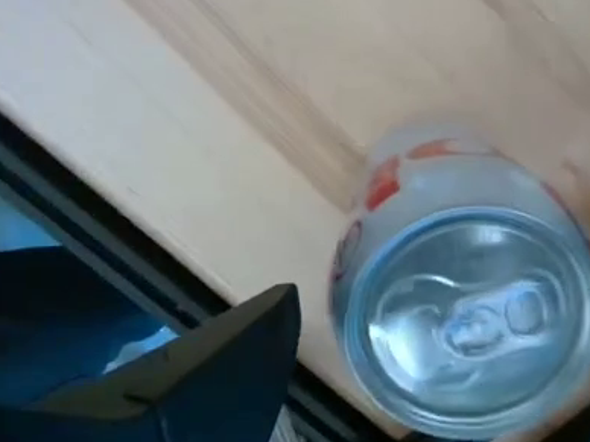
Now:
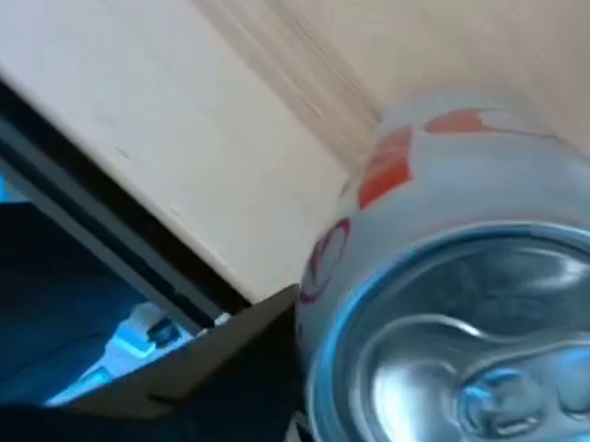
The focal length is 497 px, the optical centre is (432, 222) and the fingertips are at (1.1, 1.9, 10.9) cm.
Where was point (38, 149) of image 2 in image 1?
[62, 193]
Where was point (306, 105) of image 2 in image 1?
[295, 151]
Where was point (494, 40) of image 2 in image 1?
[443, 84]
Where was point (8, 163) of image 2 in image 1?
[36, 206]
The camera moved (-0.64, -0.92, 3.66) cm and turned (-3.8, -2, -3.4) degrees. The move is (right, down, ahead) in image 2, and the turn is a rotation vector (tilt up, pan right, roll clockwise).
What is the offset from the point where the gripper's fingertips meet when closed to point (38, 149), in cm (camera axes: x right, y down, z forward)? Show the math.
Same point in image 1: (62, 193)
Lens distortion: small
Without the rotation = (62, 193) rotated by (3.8, 2, 3.4) degrees = (89, 140)
Parallax in x = 89 - 38 = 51 px
Pixels from centre = 89 - 432 = -343 px
Depth = (focal length * move right - pixels from centre * move ahead) / parallax = (497 * (-0.64) - (-343) * 3.66) / 51 = (-318.08 - (-1255.38)) / 51 = 937.3 / 51 = 18.4 cm
Right of the camera ≈ -14.8 cm
Down from the camera ≈ -2.8 cm
From the fingertips = (right, down, depth) - fingertips = (-14.8, -2.8, 18.4) - (1.1, 1.9, 10.9) = (-15.9, -4.7, 7.5) cm
Would the fingertips close on that exact spot? no
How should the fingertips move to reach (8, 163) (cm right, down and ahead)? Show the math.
Same point in image 1: (36, 206)
Lens distortion: small
Without the rotation = (36, 206) rotated by (3.8, 2, 3.4) degrees = (64, 151)
Parallax in x = 64 - 8 = 56 px
Pixels from centre = 64 - 432 = -368 px
Depth = (focal length * move right - pixels from centre * move ahead) / parallax = (497 * (-0.64) - (-368) * 3.66) / 56 = (-318.08 - (-1346.88)) / 56 = 1028.8 / 56 = 18.4 cm
Right of the camera ≈ -15.9 cm
Down from the camera ≈ -2.2 cm
From the fingertips = (right, down, depth) - fingertips = (-15.9, -2.2, 18.4) - (1.1, 1.9, 10.9) = (-17.0, -4.1, 7.5) cm
Would the fingertips close on that exact spot? no
